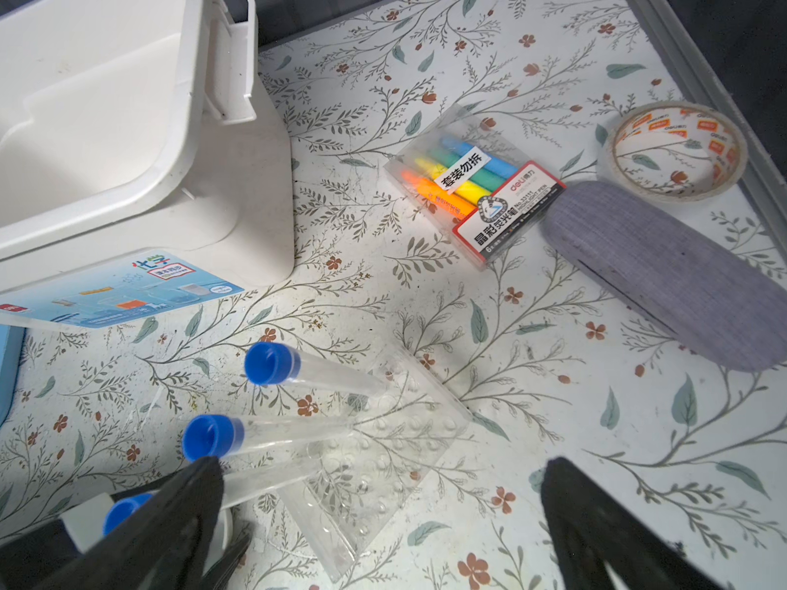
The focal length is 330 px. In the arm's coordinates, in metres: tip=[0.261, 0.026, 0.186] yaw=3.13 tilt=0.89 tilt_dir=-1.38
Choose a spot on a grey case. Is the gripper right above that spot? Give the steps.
Grey case: at (677, 277)
Where the gripper would land: (434, 450)
Gap right in the image ≈ 0.166 m
Gap up in the image ≈ 0.097 m
Image right, in the arm's axes = (cos(yaw), sin(yaw)) = (cos(3.13), sin(3.13)) = (-1.000, 0.012)
Image up, in the arm's axes = (-sin(yaw), cos(yaw)) = (-0.012, -1.000)
Move = gap right × image right + gap up × image up = 0.166 × (-1.000, 0.012) + 0.097 × (-0.012, -1.000) = (-0.167, -0.095) m
Target = tip + move = (0.261, 0.026) + (-0.167, -0.095) = (0.094, -0.069) m
Distance to move = √((-0.167)² + (-0.095)²) = 0.192 m
Lined up (within 0.02 m)? 0.192 ≥ 0.02, so no
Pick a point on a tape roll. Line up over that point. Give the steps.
Tape roll: at (673, 154)
Where the gripper would land: (434, 450)
Gap right in the image ≈ 0.214 m
Gap up in the image ≈ 0.212 m
Image right, in the arm's axes = (cos(yaw), sin(yaw)) = (cos(3.13), sin(3.13)) = (-1.000, 0.012)
Image up, in the arm's axes = (-sin(yaw), cos(yaw)) = (-0.012, -1.000)
Move = gap right × image right + gap up × image up = 0.214 × (-1.000, 0.012) + 0.212 × (-0.012, -1.000) = (-0.217, -0.209) m
Target = tip + move = (0.261, 0.026) + (-0.217, -0.209) = (0.044, -0.183) m
Distance to move = √((-0.217)² + (-0.209)²) = 0.301 m
Lined up already (within 0.02 m)? 0.301 ≥ 0.02, so no
